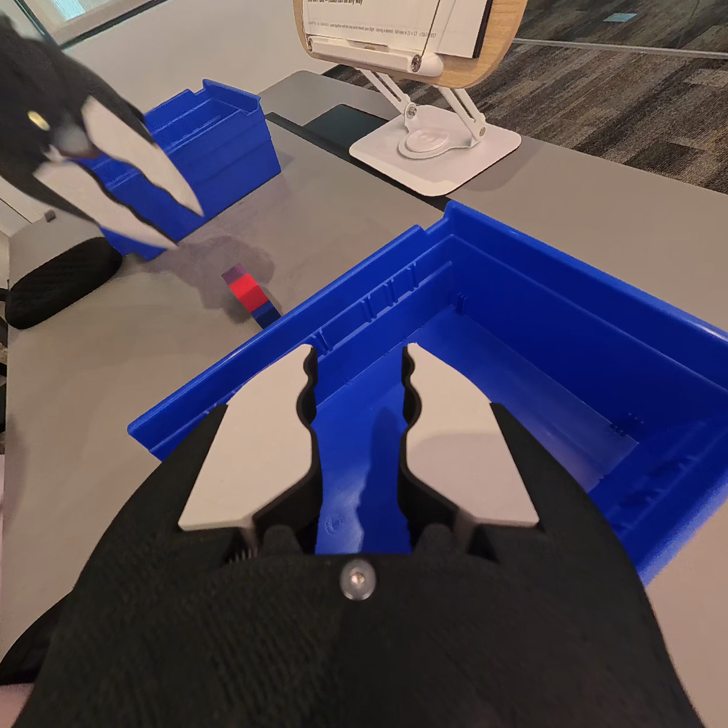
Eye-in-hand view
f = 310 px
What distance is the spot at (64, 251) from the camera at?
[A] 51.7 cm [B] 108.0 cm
A
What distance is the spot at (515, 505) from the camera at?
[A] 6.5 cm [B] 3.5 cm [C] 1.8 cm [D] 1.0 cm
A
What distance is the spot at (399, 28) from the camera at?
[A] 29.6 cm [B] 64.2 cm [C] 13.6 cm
A
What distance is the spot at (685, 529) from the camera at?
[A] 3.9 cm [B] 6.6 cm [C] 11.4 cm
C
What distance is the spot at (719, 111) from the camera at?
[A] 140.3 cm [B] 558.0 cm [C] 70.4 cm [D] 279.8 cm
A
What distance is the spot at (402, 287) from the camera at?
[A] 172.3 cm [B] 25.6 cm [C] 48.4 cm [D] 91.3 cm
B
